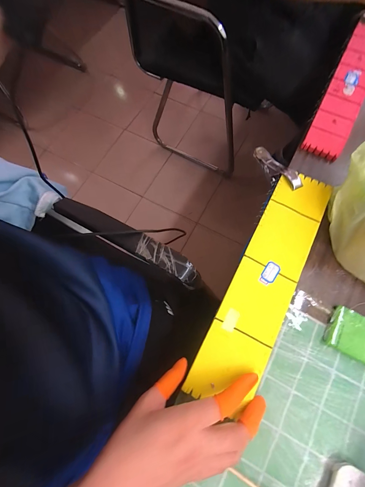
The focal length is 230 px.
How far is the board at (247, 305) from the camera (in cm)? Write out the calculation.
Opposite edges: (310, 178), (207, 397)
Actual size ≈ 33.6 cm
Apparent size = √((310 - 207)² + (397 - 178)²) = 242 px
Depth = focal length · actual size / apparent size = 230 · 33.6 / 242 = 31.9 cm
